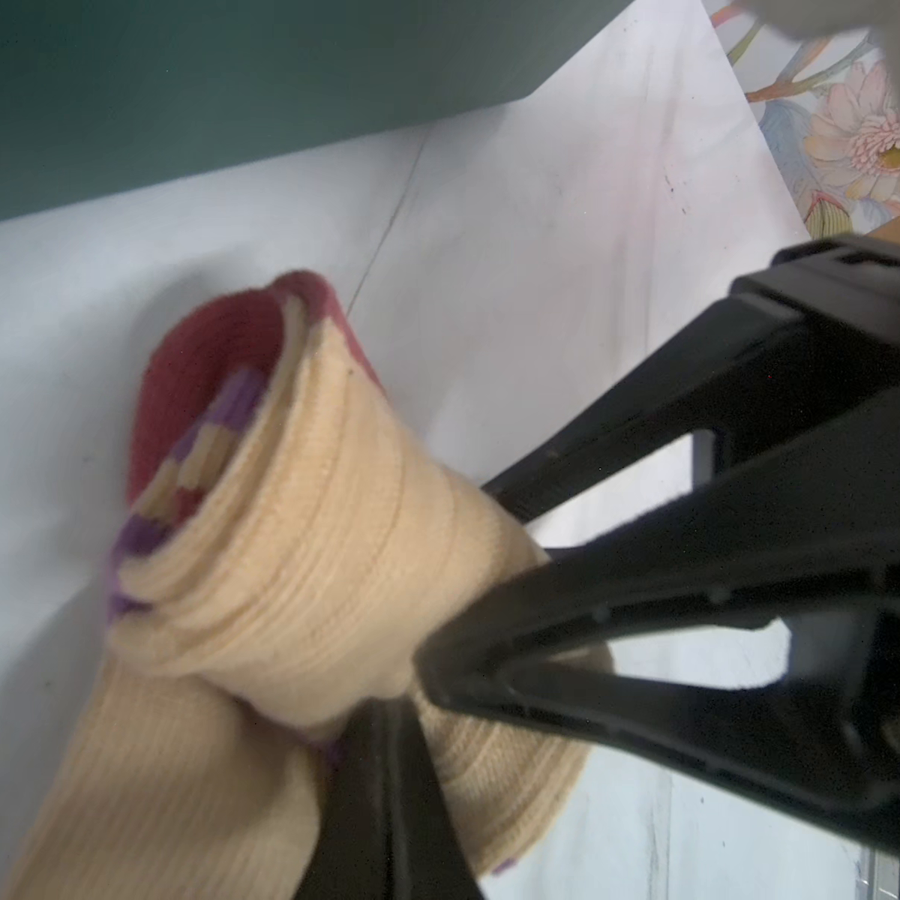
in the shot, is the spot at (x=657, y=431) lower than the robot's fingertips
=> no
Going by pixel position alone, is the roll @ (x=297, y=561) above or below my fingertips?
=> above
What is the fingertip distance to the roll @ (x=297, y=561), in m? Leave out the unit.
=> 0.049
